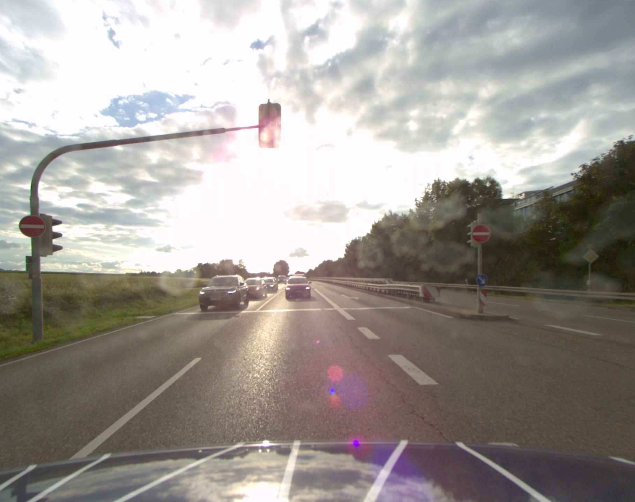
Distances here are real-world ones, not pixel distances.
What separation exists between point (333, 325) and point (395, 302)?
785cm

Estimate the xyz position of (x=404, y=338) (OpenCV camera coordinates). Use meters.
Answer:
(2.20, 2.24, 8.04)

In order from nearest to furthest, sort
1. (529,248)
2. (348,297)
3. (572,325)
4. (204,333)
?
(204,333)
(572,325)
(348,297)
(529,248)

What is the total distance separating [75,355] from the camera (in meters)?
6.67

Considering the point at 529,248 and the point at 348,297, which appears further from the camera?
the point at 529,248

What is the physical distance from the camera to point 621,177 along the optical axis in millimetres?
18049

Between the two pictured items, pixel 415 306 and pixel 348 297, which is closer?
pixel 415 306

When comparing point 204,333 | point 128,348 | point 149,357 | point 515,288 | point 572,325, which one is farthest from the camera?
point 515,288

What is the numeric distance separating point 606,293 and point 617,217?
4429mm

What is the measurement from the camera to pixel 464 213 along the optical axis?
34.6 meters

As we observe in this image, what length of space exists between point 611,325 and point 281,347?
426 inches

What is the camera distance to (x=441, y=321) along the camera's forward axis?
10.8m

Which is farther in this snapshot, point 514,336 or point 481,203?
point 481,203

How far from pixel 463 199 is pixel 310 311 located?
2622cm

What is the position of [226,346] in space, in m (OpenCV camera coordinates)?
(-2.22, 2.31, 7.35)

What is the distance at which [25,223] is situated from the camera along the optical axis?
7.95 m

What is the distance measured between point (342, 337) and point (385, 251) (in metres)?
52.9

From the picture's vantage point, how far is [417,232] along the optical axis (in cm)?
4229

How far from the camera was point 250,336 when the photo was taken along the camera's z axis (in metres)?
8.28

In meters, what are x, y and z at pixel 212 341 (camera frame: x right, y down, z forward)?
(-2.72, 2.34, 7.80)

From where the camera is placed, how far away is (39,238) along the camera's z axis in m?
8.03

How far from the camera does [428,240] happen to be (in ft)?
125

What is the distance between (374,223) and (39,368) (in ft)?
206
